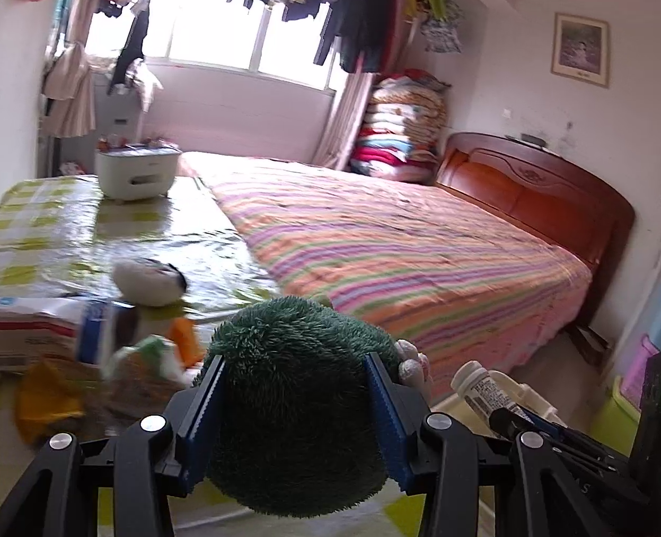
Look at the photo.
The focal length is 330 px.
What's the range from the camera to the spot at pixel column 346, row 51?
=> 2.27 meters
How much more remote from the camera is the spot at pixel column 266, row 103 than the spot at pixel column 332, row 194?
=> 1.46 meters
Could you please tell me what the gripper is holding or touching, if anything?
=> The gripper is holding a fuzzy dark green plush object between its jaws.
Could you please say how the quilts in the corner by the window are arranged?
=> Folded and stacked
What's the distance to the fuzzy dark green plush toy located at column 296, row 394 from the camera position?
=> 0.10 meters
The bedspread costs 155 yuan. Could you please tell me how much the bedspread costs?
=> The bedspread costs 155 yuan.
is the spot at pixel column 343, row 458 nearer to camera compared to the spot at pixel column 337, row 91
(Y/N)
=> Y
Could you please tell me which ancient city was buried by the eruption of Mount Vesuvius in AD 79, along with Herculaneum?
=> Pompeii
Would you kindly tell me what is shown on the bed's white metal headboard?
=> The headboard is not white metal; it is reddish-brown and looks like wood, with a small carved decoration.
